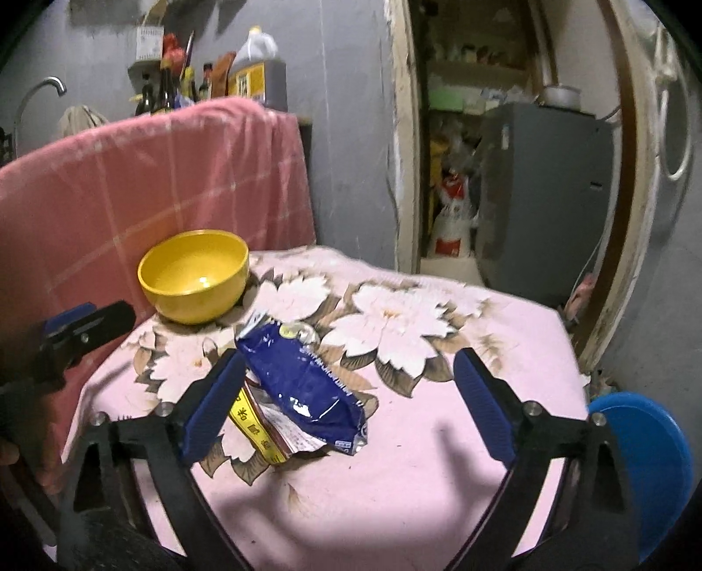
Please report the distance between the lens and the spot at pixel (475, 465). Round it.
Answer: Maybe 12 centimetres.
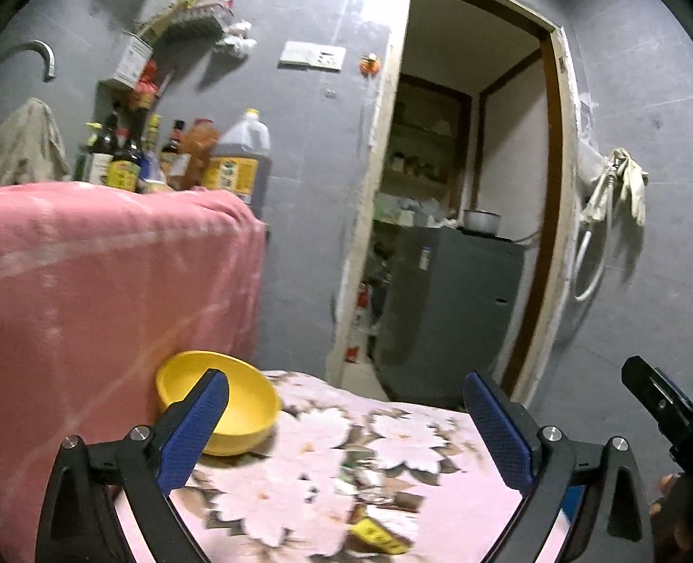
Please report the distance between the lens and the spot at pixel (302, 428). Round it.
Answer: Maybe 32 centimetres.
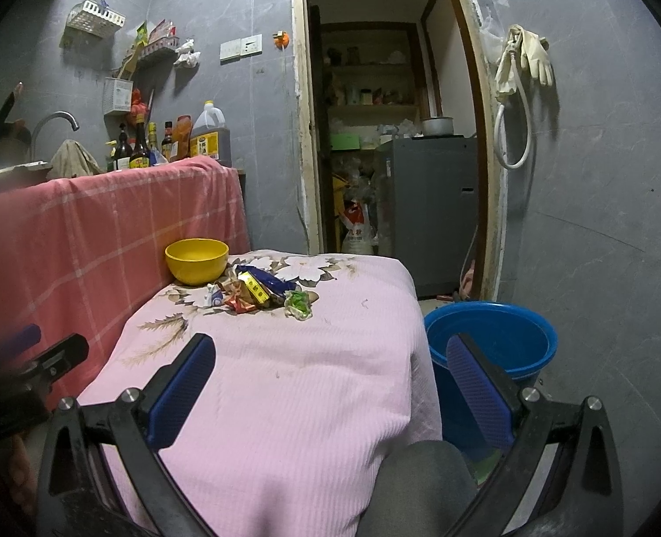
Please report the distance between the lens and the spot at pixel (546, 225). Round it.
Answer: Maybe 71 centimetres.
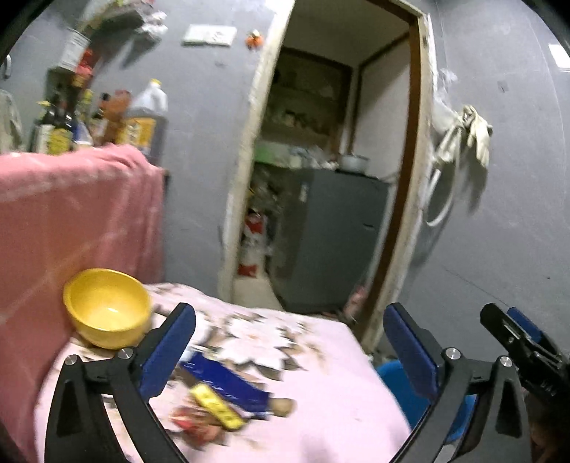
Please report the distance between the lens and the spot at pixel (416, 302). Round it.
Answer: Maybe 89 centimetres.
